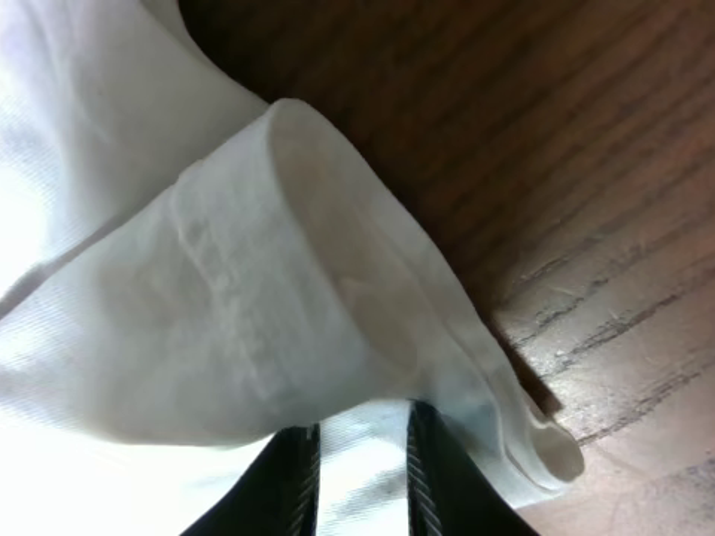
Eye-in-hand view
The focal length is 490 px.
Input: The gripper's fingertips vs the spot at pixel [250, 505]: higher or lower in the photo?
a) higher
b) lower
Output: a) higher
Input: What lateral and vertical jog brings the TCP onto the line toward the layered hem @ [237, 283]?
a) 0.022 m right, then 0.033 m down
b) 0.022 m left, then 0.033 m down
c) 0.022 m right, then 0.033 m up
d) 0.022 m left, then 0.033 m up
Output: d) 0.022 m left, then 0.033 m up
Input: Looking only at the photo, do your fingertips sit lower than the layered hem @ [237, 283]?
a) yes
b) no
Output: a) yes
